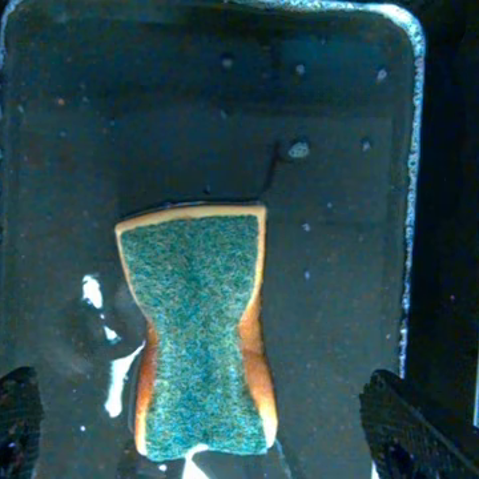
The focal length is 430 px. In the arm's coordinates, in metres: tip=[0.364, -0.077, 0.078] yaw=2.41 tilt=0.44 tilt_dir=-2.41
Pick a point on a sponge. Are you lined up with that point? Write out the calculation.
Sponge: at (192, 246)
Where the gripper would land: (193, 333)
Offset right in the image ≈ 0.000 m
Offset up in the image ≈ 0.030 m
Image right, in the arm's axes = (cos(yaw), sin(yaw)) = (cos(2.41), sin(2.41)) = (-0.744, 0.668)
Image up, in the arm's axes = (-sin(yaw), cos(yaw)) = (-0.668, -0.744)
Move = offset right × image right + offset up × image up = 0.000 × (-0.744, 0.668) + 0.030 × (-0.668, -0.744) = (-0.020, -0.022) m
Goal = tip + move = (0.364, -0.077) + (-0.020, -0.022) = (0.344, -0.099) m
Length of the move = √((-0.020)² + (-0.022)²) = 0.030 m
Lined up (within 0.02 m)? 0.030 ≥ 0.02, so no
